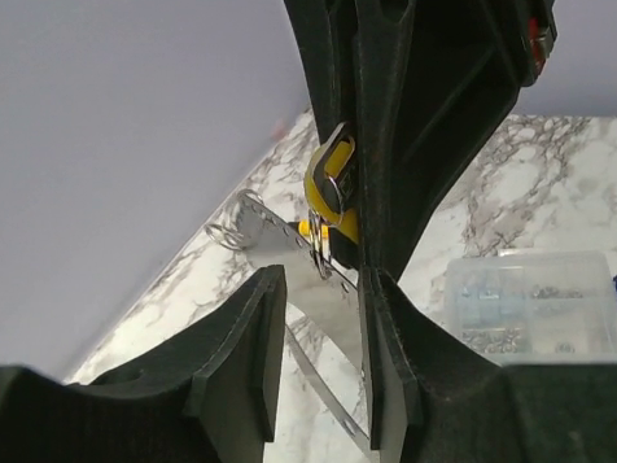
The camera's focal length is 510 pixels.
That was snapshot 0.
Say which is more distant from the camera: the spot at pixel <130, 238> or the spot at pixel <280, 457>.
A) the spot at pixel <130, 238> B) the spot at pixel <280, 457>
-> A) the spot at pixel <130, 238>
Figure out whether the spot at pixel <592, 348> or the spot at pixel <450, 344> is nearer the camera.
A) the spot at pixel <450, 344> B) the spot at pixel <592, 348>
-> A) the spot at pixel <450, 344>
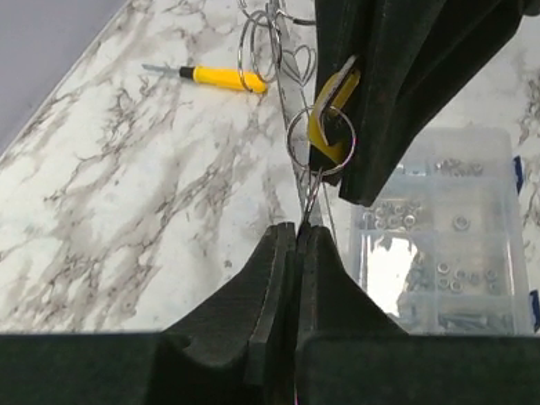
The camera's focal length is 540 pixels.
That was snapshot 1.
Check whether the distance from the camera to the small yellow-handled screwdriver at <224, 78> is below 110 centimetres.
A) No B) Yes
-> B) Yes
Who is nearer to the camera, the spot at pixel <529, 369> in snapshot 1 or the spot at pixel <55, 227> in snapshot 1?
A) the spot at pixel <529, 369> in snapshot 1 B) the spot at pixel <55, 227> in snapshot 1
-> A) the spot at pixel <529, 369> in snapshot 1
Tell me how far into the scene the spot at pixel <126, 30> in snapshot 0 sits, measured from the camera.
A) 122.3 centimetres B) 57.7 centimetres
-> B) 57.7 centimetres
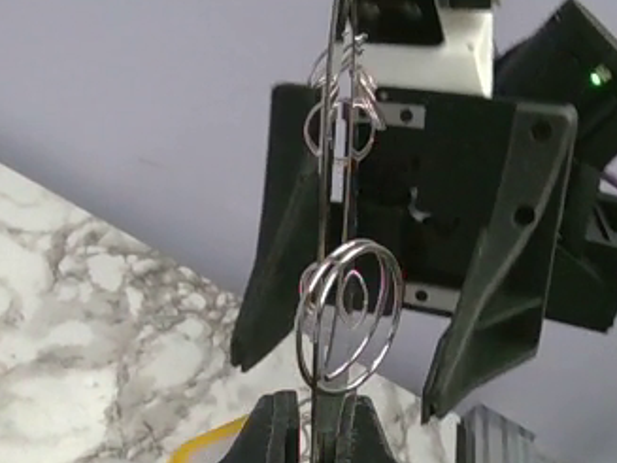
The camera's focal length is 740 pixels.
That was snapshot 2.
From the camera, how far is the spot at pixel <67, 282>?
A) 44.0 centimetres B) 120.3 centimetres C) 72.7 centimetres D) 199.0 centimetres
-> C) 72.7 centimetres
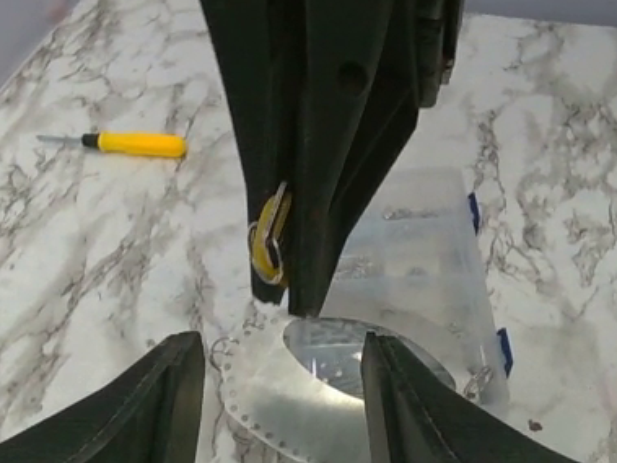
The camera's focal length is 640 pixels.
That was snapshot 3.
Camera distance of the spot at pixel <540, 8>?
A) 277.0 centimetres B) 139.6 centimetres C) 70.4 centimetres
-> C) 70.4 centimetres
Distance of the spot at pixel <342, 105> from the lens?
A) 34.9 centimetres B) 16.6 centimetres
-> B) 16.6 centimetres
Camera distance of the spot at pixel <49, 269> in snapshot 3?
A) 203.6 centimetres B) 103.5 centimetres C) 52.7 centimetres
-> C) 52.7 centimetres
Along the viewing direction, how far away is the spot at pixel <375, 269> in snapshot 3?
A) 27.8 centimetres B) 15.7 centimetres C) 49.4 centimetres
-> C) 49.4 centimetres
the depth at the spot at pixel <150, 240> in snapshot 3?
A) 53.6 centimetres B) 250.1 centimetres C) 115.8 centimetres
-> A) 53.6 centimetres
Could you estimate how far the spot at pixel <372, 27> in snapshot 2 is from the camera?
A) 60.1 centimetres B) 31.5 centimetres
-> B) 31.5 centimetres
